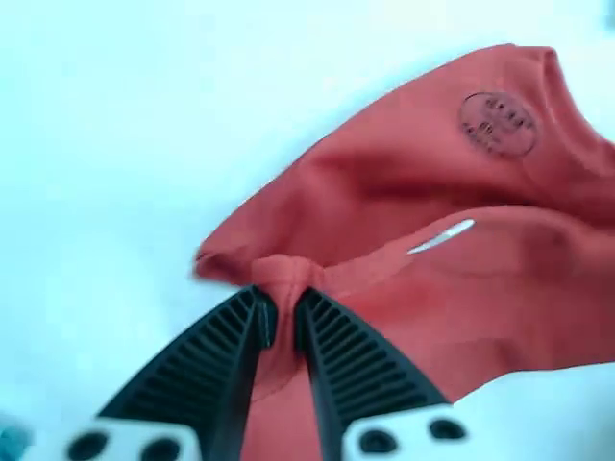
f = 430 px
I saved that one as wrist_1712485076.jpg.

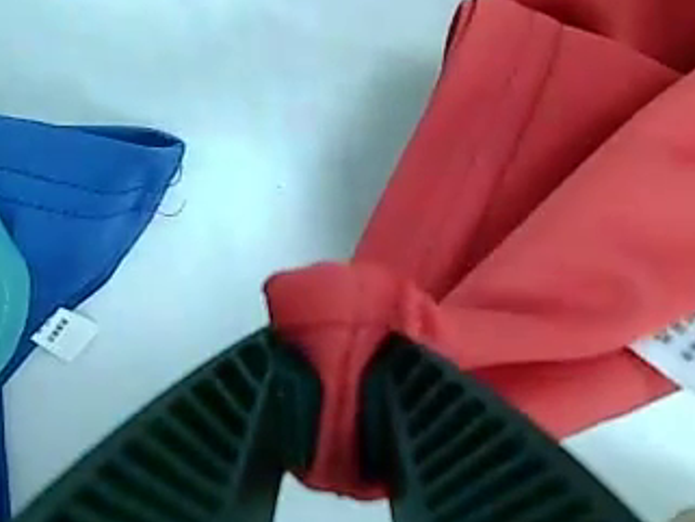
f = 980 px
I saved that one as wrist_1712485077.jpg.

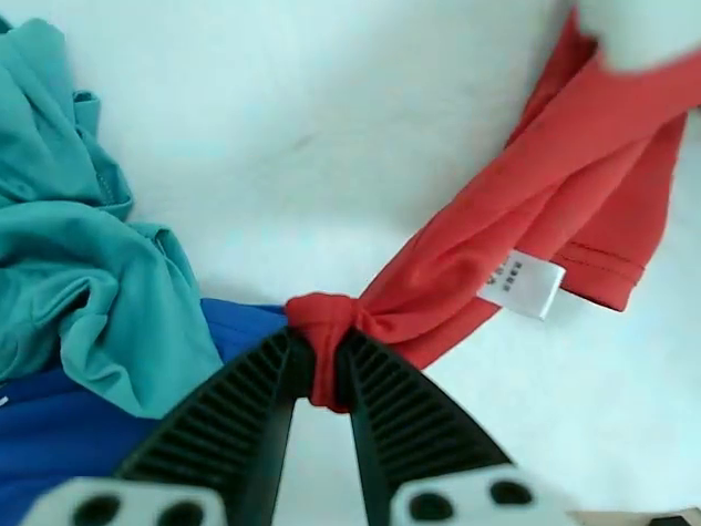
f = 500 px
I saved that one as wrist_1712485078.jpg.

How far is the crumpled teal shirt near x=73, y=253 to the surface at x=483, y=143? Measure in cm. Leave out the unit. 18.3
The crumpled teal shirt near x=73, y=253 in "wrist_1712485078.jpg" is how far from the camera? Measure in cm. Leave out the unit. 21.3
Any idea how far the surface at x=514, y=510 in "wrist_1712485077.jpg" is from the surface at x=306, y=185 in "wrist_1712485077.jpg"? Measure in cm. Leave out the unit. 15.0
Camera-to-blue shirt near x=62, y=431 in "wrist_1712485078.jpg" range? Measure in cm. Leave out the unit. 24.0
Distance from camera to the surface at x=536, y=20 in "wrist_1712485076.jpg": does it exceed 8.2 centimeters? Yes
